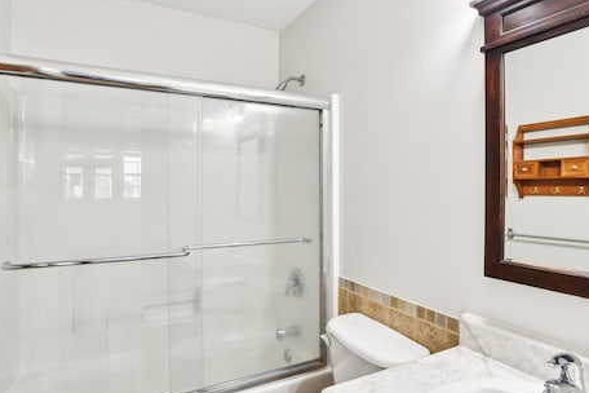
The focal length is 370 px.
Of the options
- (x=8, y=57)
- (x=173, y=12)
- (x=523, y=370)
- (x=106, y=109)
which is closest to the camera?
(x=523, y=370)

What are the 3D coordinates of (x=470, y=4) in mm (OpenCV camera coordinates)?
(543, -589, 1073)

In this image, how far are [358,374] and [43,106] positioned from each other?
5.47 ft

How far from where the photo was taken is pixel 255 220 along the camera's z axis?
2.05 meters

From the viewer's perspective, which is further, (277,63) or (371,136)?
(277,63)

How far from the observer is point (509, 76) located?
40.2 inches

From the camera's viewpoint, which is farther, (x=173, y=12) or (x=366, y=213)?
(x=173, y=12)

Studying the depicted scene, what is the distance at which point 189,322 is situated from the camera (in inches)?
74.0

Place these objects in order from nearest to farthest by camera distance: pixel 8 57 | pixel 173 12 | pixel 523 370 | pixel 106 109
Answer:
1. pixel 523 370
2. pixel 8 57
3. pixel 106 109
4. pixel 173 12

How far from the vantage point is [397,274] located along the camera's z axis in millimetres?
1470

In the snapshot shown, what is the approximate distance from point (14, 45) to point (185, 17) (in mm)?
871

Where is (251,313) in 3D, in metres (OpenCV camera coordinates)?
(-0.22, 0.63, 2.02)

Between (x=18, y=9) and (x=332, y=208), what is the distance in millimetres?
1865

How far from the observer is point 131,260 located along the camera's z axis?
1803 mm

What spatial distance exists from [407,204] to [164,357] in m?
1.35

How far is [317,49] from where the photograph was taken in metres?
2.06

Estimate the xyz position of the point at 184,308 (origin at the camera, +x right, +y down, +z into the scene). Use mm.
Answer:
(-534, 549, 1876)

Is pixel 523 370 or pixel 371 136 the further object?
pixel 371 136

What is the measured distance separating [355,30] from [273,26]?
35.7 inches

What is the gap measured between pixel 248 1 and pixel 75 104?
42.7 inches

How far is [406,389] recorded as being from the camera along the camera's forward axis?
881 mm

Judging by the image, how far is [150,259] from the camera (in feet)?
5.98

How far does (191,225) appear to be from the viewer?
188 cm
